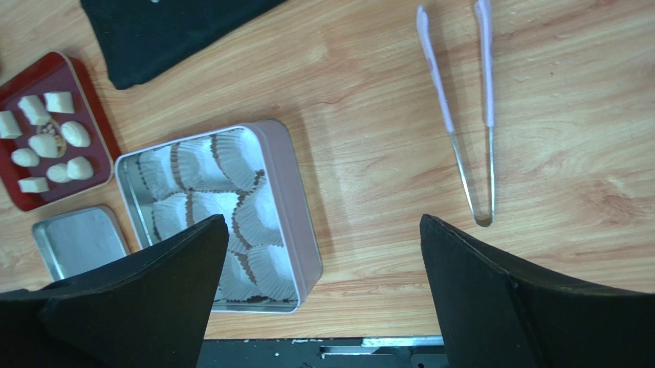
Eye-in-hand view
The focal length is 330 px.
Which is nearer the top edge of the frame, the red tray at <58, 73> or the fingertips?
The red tray at <58, 73>

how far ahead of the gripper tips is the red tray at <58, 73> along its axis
28.4 cm

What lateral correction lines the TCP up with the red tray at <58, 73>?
Left 33.3 cm

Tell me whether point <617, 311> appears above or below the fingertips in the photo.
Below

